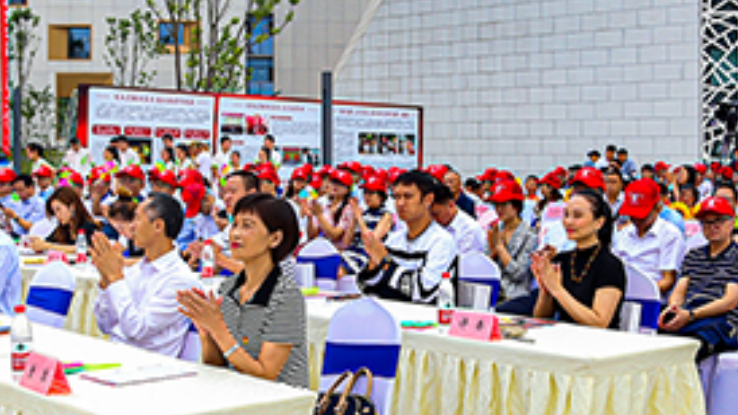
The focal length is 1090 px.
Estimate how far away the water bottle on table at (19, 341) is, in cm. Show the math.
Opposite edges: (18, 304), (18, 379)
Physical size ≈ 24.5 cm
Size in pixels = 379 - 304 = 75 px
Depth = focal length × physical size / size in pixels = 1090 × 24.5 / 75 = 356.1 cm
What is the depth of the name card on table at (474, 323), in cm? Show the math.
Opposite edges: (450, 323), (499, 328)
Physical size ≈ 20.5 cm
Size in pixels = √((499 - 450)² + (328 - 323)²) = 49 px
Depth = focal length × physical size / size in pixels = 1090 × 20.5 / 49 = 456.0 cm
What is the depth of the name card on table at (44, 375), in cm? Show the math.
Opposite edges: (19, 382), (68, 383)
Physical size ≈ 15.1 cm
Size in pixels = √((68 - 19)² + (383 - 382)²) = 49 px
Depth = focal length × physical size / size in pixels = 1090 × 15.1 / 49 = 335.9 cm
